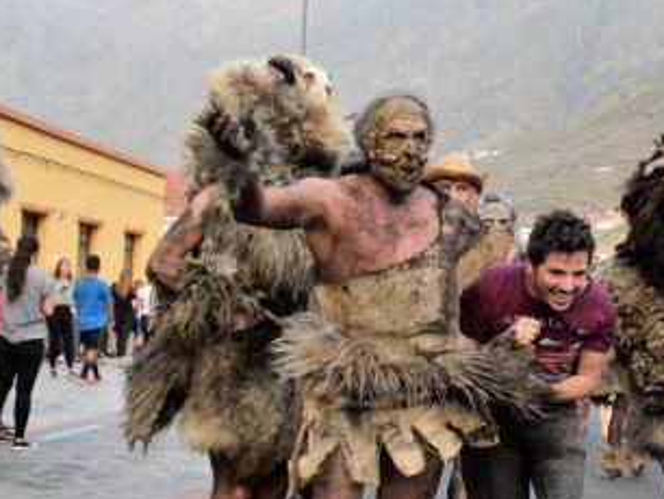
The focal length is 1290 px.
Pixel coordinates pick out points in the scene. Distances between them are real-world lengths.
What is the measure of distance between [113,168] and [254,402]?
2841cm

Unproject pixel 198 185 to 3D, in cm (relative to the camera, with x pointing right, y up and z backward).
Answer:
(-52, 25, -513)

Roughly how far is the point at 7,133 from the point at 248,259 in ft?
73.7

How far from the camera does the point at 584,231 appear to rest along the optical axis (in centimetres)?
491

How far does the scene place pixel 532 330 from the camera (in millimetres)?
4734

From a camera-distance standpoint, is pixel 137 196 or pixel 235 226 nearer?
pixel 235 226

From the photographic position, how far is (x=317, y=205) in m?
4.44

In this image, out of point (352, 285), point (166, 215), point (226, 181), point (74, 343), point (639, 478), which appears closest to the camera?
point (226, 181)

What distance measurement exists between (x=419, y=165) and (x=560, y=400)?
1.05 m

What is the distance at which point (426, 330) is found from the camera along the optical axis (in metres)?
4.61

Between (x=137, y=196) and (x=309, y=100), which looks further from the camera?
(x=137, y=196)

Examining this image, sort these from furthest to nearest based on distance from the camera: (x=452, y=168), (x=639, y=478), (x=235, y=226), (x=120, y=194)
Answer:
(x=120, y=194) → (x=639, y=478) → (x=452, y=168) → (x=235, y=226)

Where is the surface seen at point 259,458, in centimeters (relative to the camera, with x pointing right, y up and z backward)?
(-30, -88, -544)

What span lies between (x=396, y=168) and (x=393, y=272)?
0.37 meters

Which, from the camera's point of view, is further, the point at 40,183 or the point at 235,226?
the point at 40,183

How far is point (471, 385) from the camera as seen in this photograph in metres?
4.49

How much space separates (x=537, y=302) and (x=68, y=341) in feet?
56.6

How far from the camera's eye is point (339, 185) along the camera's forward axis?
15.0 feet

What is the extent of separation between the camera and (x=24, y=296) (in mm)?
11692

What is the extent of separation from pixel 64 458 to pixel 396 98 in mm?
7594

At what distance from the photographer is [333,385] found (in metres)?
4.41

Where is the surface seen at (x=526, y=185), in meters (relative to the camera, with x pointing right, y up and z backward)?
(11.09, 3.66, -73.38)

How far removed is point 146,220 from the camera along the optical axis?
3596cm
